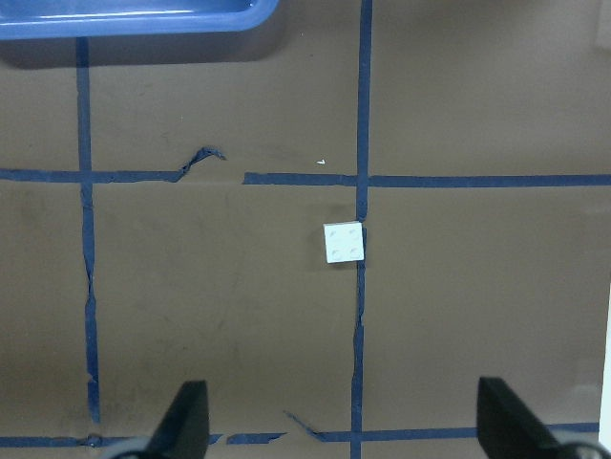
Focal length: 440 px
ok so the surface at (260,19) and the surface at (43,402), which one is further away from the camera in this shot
The surface at (43,402)
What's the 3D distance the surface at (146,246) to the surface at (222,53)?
7 in
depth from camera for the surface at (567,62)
15 in
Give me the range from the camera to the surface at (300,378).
16 in
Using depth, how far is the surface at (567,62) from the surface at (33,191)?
19 in
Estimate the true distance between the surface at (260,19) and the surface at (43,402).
15 in
